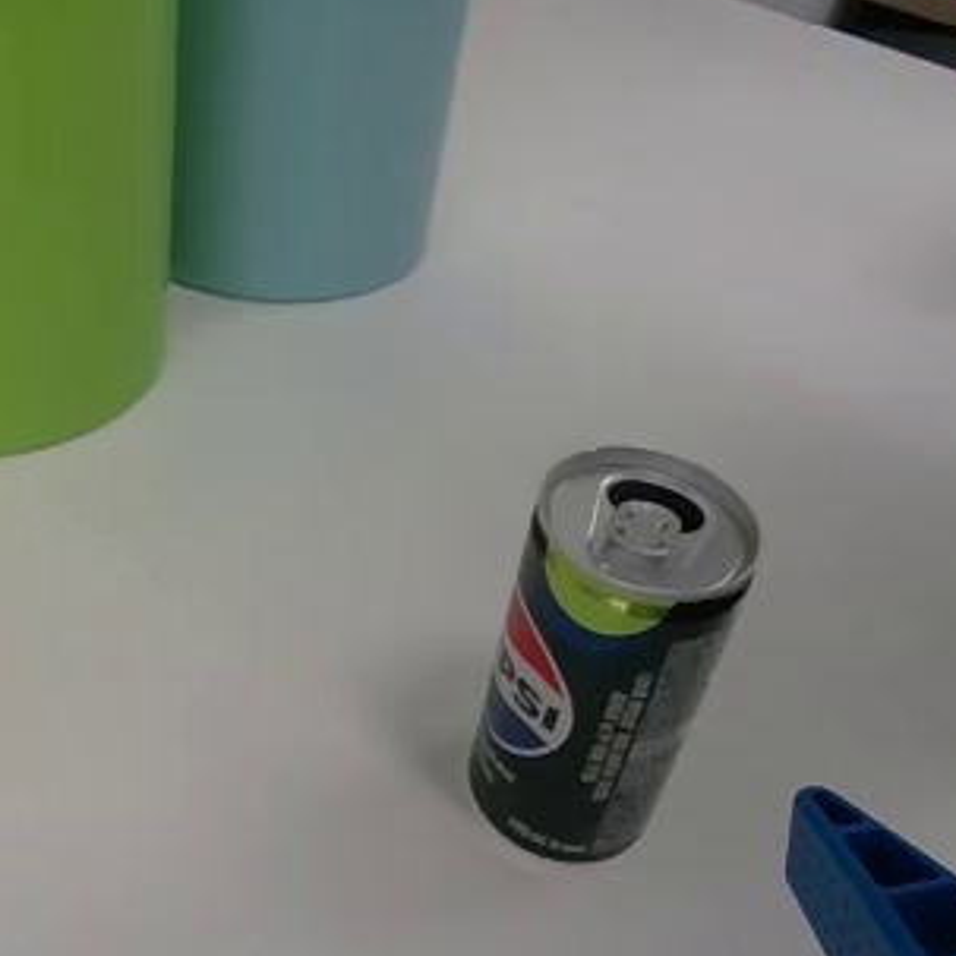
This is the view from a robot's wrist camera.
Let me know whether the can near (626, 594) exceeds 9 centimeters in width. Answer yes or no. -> No
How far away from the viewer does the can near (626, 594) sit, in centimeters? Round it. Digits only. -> 27
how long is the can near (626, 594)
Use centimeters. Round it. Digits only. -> 11
